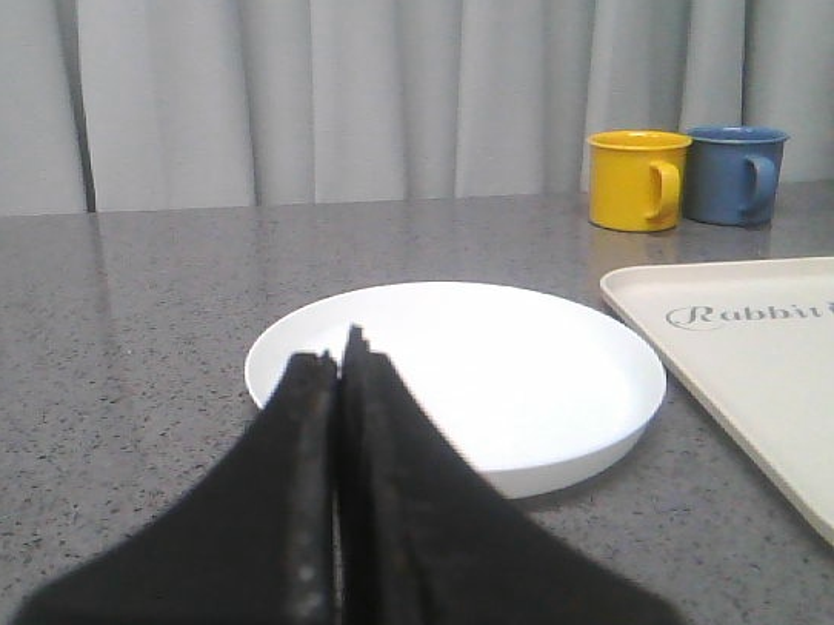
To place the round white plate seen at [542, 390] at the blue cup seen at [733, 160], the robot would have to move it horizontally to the right in the image.
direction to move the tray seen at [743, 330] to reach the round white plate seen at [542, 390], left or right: left
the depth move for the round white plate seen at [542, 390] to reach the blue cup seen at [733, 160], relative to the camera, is farther
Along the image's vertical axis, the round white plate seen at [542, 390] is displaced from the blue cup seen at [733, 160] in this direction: down.
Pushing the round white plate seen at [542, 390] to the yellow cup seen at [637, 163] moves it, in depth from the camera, farther
